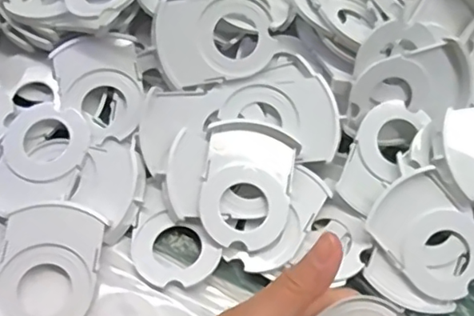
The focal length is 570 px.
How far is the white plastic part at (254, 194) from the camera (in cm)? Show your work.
Edges: (247, 122), (247, 252)
Actual size ≈ 8.0 cm
Size in the image = 252 - 122 = 130 px
Depth = focal length × actual size / size in the image = 570 × 8.0 / 130 = 35.1 cm
